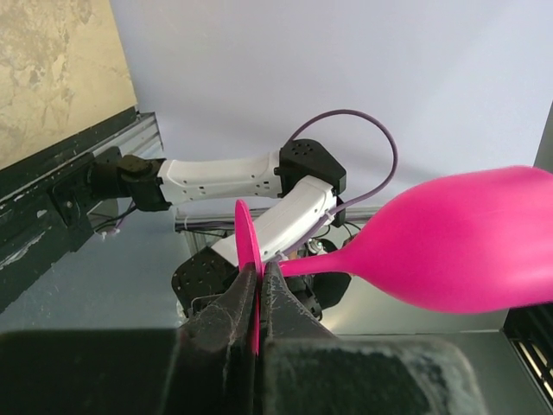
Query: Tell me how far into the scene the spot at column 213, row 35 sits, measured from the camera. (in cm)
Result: 72.1 cm
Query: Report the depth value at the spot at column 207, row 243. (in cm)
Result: 120.2 cm
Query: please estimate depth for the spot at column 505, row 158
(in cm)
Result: 79.1 cm
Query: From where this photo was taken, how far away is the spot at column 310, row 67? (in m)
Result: 0.733 m
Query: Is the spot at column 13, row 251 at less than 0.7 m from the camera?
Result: yes
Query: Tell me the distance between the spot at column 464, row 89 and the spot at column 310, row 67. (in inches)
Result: 13.3 in
